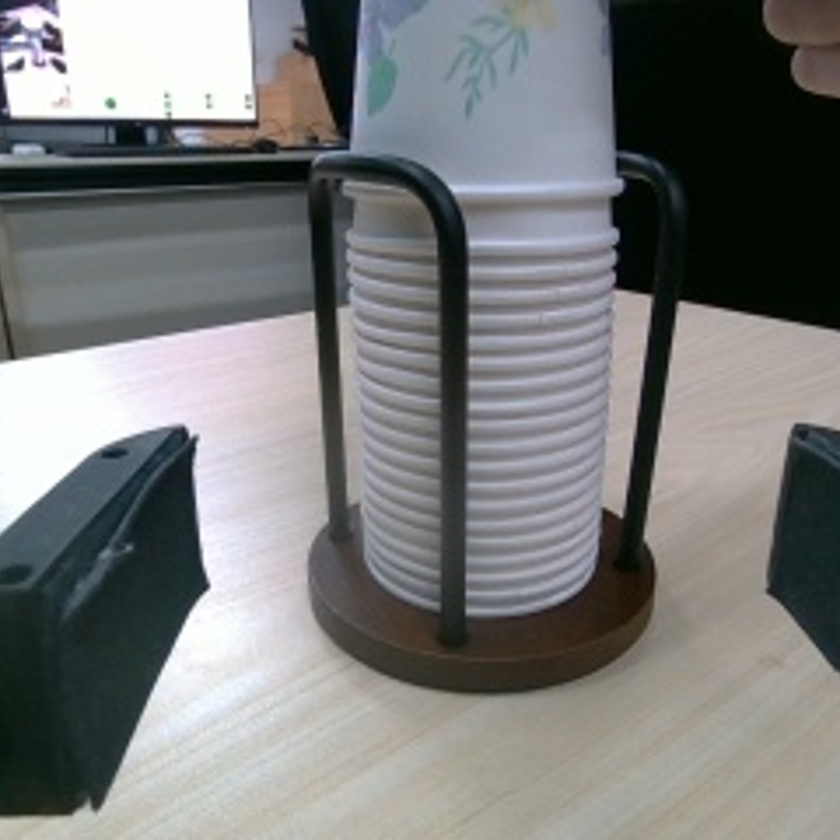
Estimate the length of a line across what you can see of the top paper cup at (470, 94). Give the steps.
Real size ≈ 6.1 cm
Edges: (358, 94), (610, 94)
Size in pixels = 610 - 358 = 252 px
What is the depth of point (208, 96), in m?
1.838
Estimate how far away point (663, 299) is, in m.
0.199
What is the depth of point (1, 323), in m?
1.436
